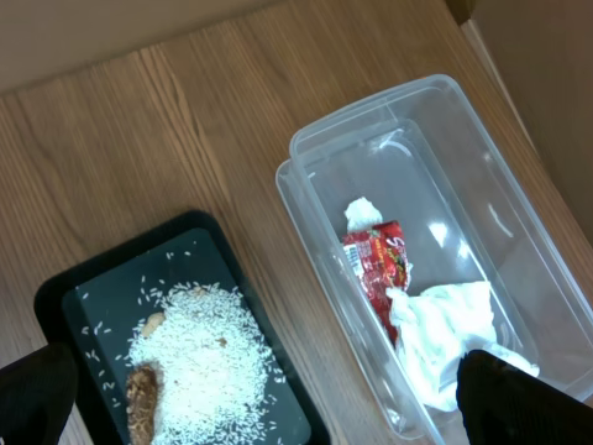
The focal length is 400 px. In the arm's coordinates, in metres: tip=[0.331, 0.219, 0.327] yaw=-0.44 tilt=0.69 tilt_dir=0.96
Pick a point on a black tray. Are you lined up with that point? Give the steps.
Black tray: at (104, 278)
Spot straight below the gripper: (222, 326)
Offset right in the image ≈ -0.121 m
Offset up in the image ≈ 0.046 m
Image right, in the arm's axes = (cos(yaw), sin(yaw)) = (cos(-0.44), sin(-0.44)) = (0.905, -0.426)
Image up, in the arm's axes = (-sin(yaw), cos(yaw)) = (0.426, 0.905)
Move = offset right × image right + offset up × image up = -0.121 × (0.905, -0.426) + 0.046 × (0.426, 0.905) = (-0.090, 0.093) m
Target = tip + move = (0.331, 0.219) + (-0.090, 0.093) = (0.241, 0.312) m
Length of the move = √((-0.090)² + 0.093²) = 0.129 m
Lined up (within 0.02 m)? 0.129 ≥ 0.02, so no
